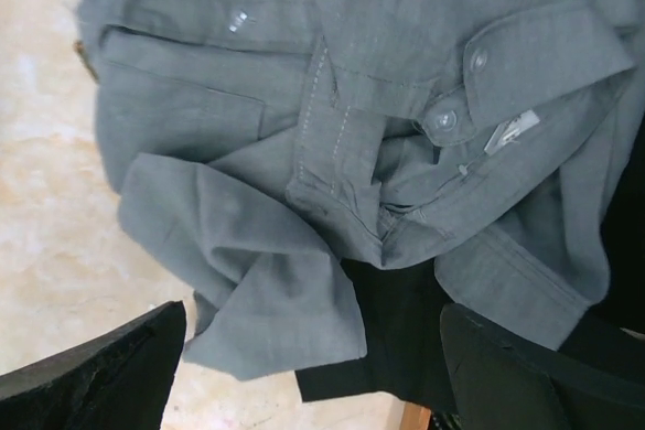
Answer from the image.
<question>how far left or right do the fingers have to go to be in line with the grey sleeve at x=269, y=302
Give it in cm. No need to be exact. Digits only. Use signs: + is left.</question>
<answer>+3</answer>
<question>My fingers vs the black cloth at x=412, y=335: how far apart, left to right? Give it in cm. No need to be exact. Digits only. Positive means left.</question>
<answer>-7</answer>
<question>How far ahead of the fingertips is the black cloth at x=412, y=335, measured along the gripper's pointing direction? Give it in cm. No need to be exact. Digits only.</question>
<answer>8</answer>
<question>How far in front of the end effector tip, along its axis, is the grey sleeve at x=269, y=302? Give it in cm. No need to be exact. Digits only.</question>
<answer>6</answer>
